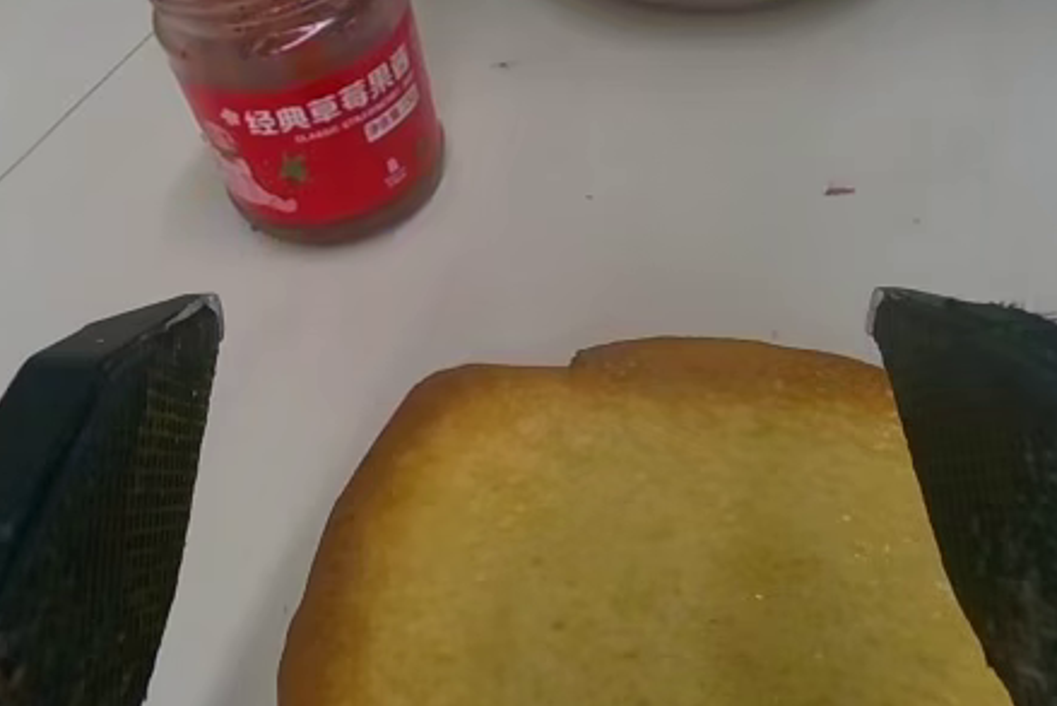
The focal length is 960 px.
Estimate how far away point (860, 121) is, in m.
0.25
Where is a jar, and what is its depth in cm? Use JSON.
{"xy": [290, 46], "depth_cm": 20.2}
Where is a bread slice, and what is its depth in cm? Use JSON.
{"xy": [639, 581], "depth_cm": 15.1}
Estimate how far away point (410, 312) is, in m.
0.23
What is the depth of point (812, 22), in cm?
27.8
